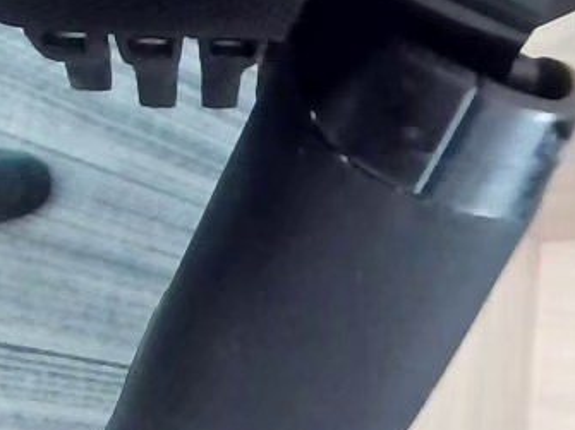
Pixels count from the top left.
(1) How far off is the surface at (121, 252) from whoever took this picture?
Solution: Roughly 532 mm.
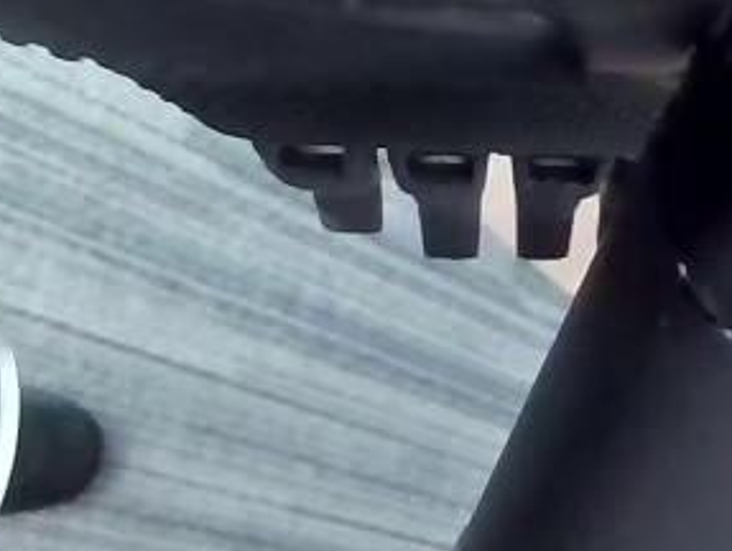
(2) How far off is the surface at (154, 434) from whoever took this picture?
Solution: Roughly 498 mm.
